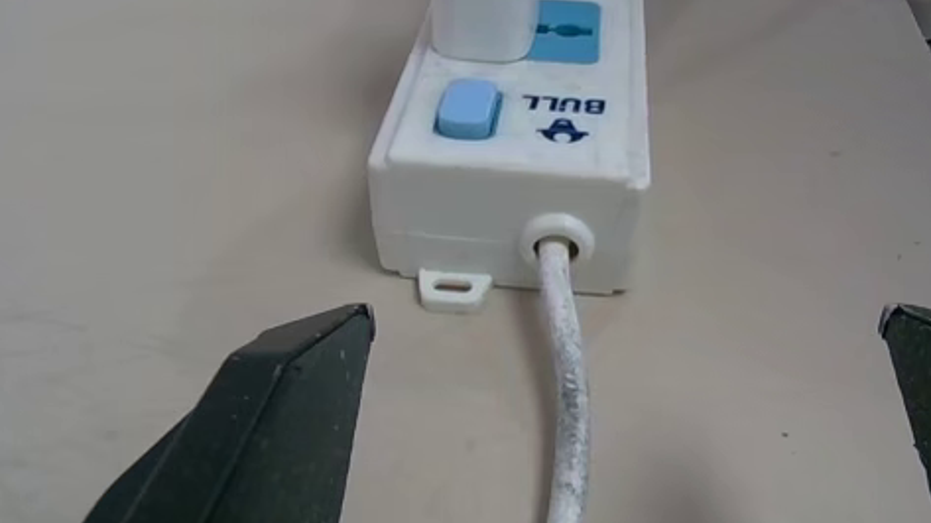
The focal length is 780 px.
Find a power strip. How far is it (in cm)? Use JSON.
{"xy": [496, 156], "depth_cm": 15.4}
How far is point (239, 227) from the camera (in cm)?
18.5
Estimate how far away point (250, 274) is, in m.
0.17
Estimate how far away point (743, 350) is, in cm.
16.5
